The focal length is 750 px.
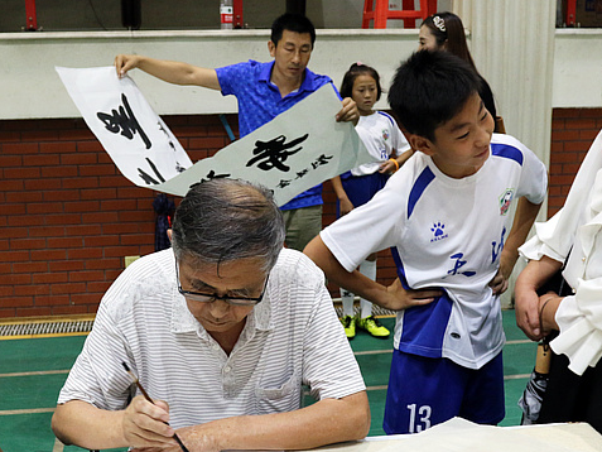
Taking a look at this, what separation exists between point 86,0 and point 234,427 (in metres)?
6.38

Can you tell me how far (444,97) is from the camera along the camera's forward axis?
198 cm

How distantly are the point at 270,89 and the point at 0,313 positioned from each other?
2687mm

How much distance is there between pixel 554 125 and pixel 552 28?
0.70 metres

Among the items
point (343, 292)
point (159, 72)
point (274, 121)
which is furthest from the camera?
point (343, 292)

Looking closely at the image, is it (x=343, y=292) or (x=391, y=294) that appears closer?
(x=391, y=294)

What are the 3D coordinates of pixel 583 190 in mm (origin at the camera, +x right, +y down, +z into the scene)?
(690, -87, 1842)

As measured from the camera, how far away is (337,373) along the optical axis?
5.56ft

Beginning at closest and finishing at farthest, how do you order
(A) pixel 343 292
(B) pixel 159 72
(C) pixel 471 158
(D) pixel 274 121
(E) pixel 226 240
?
(E) pixel 226 240
(C) pixel 471 158
(D) pixel 274 121
(B) pixel 159 72
(A) pixel 343 292

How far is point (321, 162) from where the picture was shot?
3.16 metres

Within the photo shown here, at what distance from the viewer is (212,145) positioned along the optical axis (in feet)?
16.7

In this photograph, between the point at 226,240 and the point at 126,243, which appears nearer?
the point at 226,240

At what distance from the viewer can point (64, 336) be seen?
15.8ft

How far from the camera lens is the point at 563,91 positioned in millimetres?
5174

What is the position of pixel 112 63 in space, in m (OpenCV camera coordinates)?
(-1.20, -1.03, 4.78)

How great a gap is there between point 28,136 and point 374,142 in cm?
227

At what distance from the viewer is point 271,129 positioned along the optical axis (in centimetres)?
302

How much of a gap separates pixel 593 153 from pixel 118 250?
3.88m

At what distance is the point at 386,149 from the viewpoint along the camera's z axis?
15.5 feet

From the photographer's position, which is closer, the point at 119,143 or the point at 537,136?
the point at 119,143

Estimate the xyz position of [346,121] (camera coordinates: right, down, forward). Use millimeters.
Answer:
(189, -434, 3140)

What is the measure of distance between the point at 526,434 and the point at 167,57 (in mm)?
3744

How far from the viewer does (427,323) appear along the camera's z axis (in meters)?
2.14
